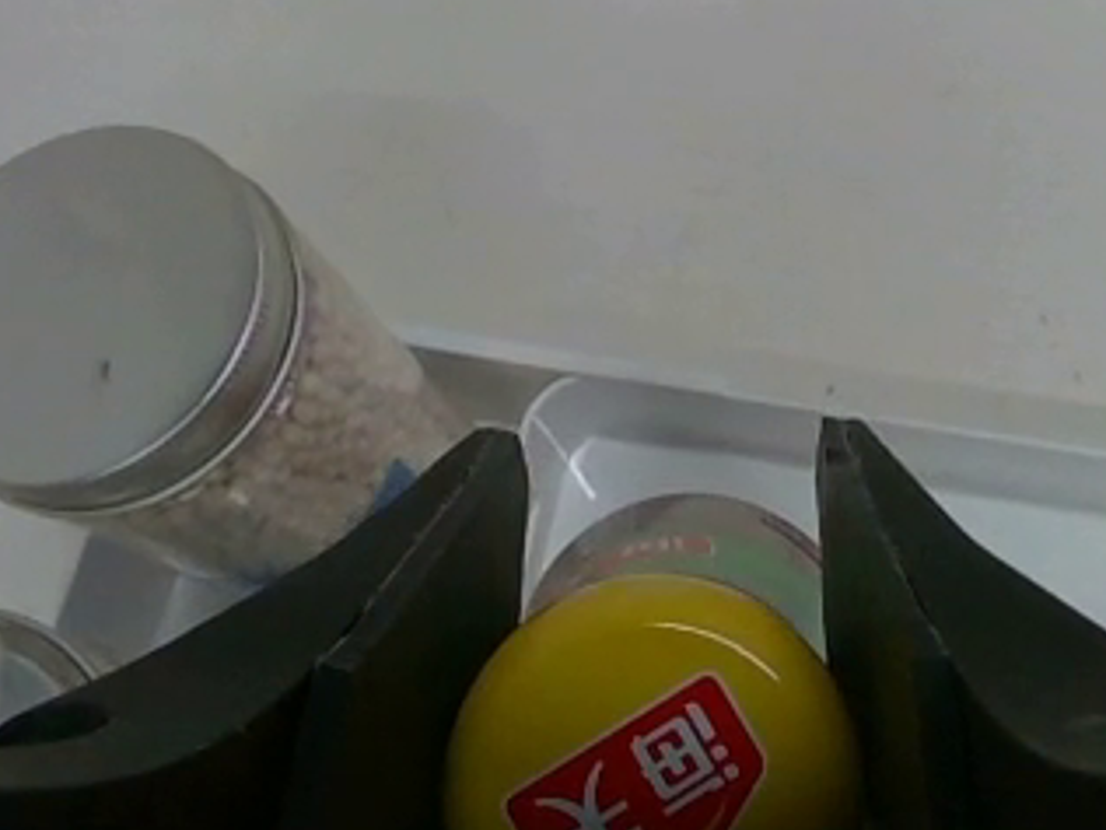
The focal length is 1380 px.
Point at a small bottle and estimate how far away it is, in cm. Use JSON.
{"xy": [131, 351], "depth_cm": 19.2}
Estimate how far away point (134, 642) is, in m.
0.327
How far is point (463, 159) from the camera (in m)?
0.376
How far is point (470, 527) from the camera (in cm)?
11.4
